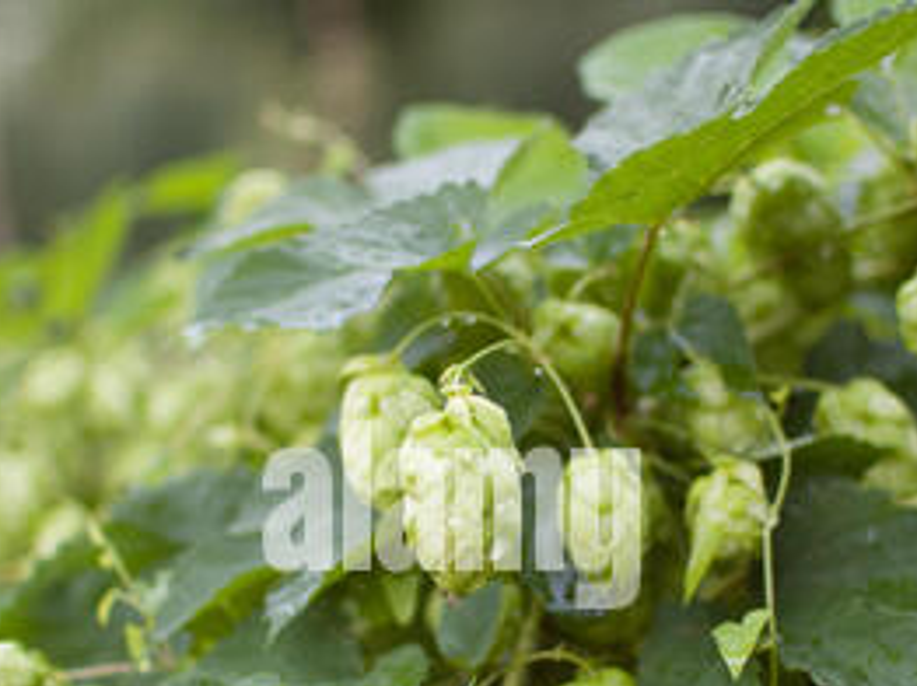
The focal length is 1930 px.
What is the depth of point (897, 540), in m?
0.407
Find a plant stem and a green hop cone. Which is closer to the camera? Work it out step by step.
Plant stem: pixel (631, 320), depth ≈ 42.3 cm
Green hop cone: pixel (463, 491), depth ≈ 34.4 cm
Depths: 34.4 < 42.3
Answer: green hop cone
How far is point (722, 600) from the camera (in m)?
0.421
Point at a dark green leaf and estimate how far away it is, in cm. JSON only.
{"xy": [880, 610], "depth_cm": 39.2}
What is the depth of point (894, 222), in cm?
46.1
